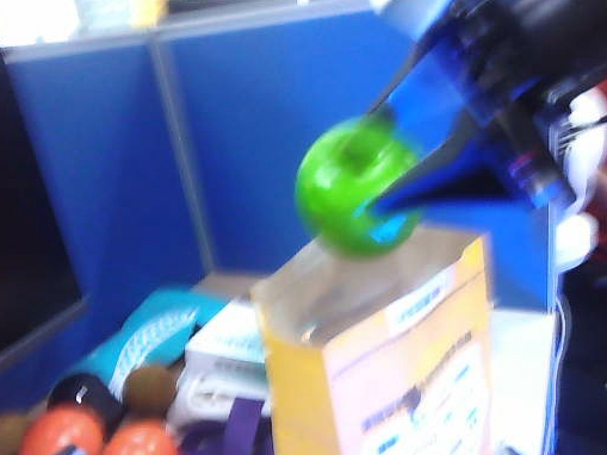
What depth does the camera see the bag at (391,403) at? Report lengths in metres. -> 0.317
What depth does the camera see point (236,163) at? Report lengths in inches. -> 35.5
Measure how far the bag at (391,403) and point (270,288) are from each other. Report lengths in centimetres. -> 10.3
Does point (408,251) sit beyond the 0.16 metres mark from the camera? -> Yes
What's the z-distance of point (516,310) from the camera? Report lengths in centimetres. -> 74.5
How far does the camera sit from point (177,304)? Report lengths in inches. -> 32.7
